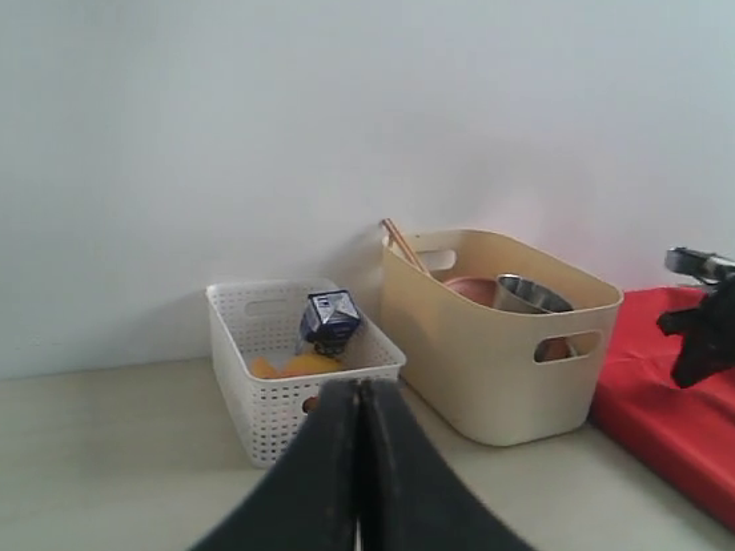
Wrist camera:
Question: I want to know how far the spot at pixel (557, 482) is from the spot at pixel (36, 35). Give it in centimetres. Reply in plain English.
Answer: Taking depth into account, the spot at pixel (557, 482) and the spot at pixel (36, 35) are 59.5 centimetres apart.

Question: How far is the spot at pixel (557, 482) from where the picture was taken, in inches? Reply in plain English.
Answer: Looking through the camera, the spot at pixel (557, 482) is about 23.2 inches away.

